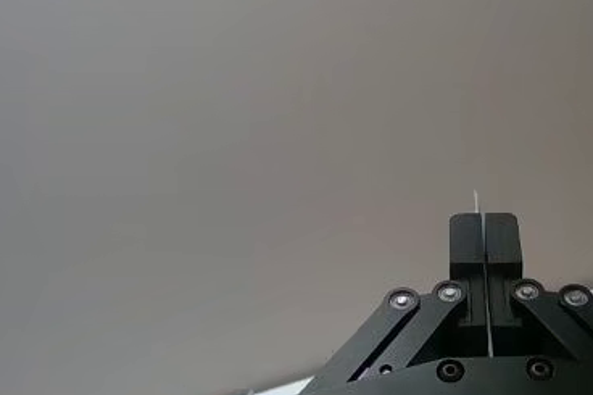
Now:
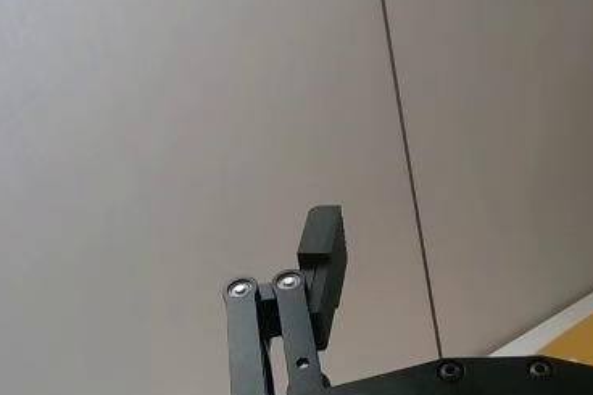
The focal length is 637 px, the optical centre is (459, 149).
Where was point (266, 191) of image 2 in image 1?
[556, 49]
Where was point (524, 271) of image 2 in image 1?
out of view
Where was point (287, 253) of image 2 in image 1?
[565, 116]
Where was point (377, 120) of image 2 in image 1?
out of view
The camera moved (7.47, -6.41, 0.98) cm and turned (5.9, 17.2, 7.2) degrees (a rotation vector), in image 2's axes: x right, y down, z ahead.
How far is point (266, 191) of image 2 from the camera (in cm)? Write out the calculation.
Match in image 1: (556, 49)
Lens distortion: small
Corrected for the turn = (556, 49) rotated by (-5.9, -17.2, -7.2) degrees = (355, 116)
Shift in x = 355 - 266 = 89 px
Pixels from centre = 355 - 459 = -104 px
Depth = (focal length * move right - pixels from centre * move ahead) / shift = (637 * 7.47 - (-104) * 0.98) / 89 = (4758.39 - (-101.92)) / 89 = 4860.31 / 89 = 54.6 cm
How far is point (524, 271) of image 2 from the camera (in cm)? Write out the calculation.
Match in image 1: out of view, so can't triangulate
Depth by eye ≈ 78.2 cm
